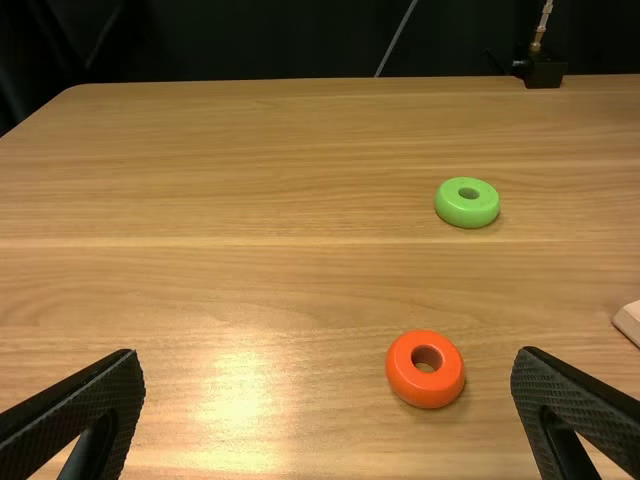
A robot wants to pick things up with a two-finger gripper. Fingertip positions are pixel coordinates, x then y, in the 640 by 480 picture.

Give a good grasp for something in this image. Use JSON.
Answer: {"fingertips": [[422, 199], [510, 218]]}

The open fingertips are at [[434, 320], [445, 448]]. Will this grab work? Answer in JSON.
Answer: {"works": true}

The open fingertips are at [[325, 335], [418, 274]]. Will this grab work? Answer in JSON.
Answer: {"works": false, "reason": "misses"}

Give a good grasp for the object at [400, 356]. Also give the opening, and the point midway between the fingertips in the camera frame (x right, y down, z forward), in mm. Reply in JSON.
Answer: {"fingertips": [[368, 356], [480, 397]], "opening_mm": 64, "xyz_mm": [56, 78, 220]}

